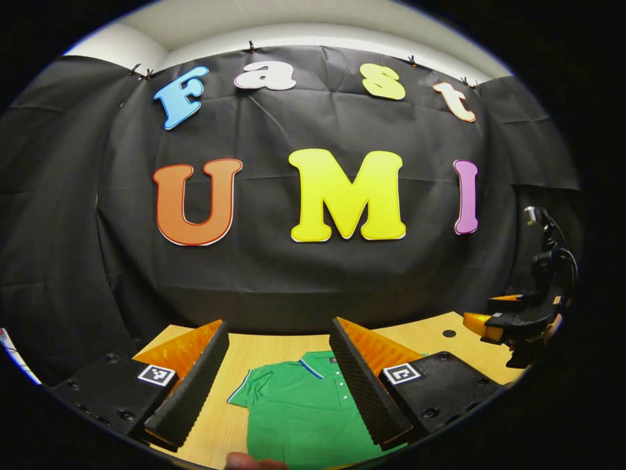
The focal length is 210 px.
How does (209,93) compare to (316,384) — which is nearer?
(316,384)

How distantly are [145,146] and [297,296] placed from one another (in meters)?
0.782

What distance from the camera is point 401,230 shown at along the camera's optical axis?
1.885 ft

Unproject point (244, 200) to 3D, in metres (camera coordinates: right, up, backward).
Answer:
(-0.187, 0.109, -0.550)

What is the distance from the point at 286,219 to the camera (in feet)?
1.820

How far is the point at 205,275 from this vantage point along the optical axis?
53.6cm

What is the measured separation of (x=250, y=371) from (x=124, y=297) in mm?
531

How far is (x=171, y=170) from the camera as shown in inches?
20.75

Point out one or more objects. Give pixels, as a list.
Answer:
- green shirt (300,411)

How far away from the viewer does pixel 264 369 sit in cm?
40.2

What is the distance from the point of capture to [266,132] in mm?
552

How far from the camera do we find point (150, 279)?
0.508m

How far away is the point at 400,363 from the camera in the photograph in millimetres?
79

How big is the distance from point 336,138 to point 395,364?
0.621 meters

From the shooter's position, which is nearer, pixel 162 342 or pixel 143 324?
pixel 162 342

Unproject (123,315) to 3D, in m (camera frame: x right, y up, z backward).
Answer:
(-0.673, -0.338, -0.465)

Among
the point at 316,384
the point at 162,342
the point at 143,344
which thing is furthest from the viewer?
the point at 143,344

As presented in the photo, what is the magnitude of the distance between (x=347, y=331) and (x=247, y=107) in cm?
73.6
